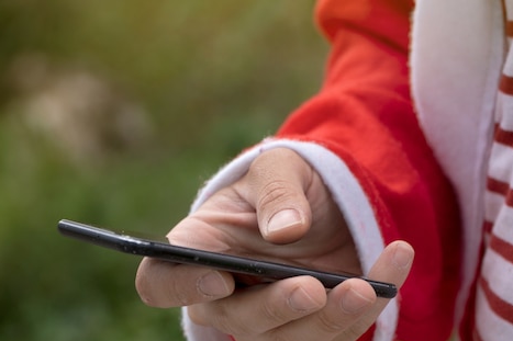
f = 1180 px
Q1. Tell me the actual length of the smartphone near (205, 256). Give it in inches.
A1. Roughly 5.6 in.

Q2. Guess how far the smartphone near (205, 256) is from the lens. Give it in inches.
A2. Roughly 19.2 in.

